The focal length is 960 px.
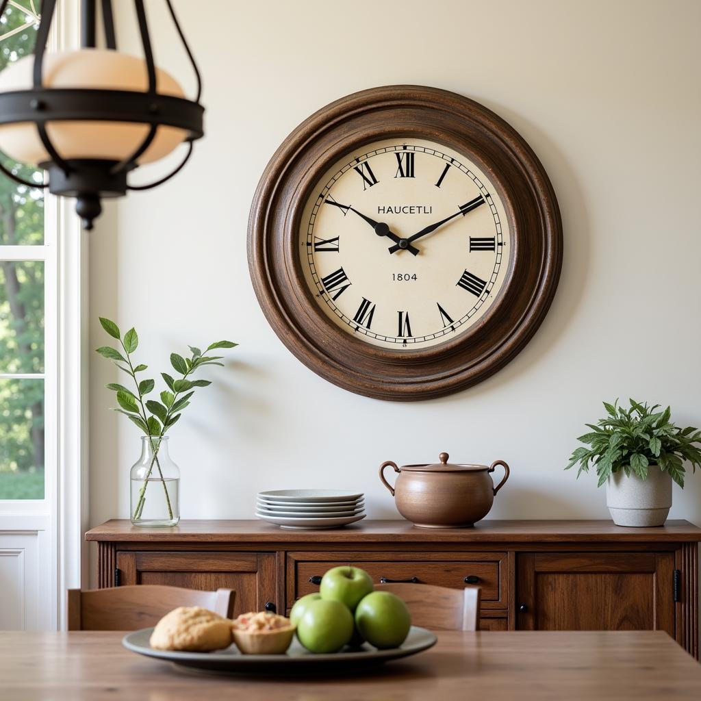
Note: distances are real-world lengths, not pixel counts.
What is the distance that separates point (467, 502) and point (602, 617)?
1.74 ft

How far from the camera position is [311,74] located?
3361mm

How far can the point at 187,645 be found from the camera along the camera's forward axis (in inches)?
63.9

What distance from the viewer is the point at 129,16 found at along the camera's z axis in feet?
11.2

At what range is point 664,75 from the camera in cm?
332

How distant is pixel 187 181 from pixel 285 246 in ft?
1.41

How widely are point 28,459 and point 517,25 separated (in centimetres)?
244

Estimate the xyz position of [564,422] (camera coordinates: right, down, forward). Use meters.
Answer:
(0.73, 0.25, 3.30)

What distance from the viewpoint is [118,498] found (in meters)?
3.37

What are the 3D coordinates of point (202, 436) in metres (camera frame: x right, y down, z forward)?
(-0.51, 0.30, 3.34)

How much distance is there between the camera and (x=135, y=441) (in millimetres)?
3371

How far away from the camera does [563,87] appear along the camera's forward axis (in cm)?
333

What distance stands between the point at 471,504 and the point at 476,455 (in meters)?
0.34

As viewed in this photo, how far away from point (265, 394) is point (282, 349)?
0.17 meters

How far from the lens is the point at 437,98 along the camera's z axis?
3.28 metres

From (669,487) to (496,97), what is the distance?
1.43m

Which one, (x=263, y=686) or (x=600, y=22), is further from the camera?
(x=600, y=22)

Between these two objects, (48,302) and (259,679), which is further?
(48,302)

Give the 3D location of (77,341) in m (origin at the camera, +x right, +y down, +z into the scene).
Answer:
(-0.93, -0.03, 3.28)

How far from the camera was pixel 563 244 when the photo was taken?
330cm
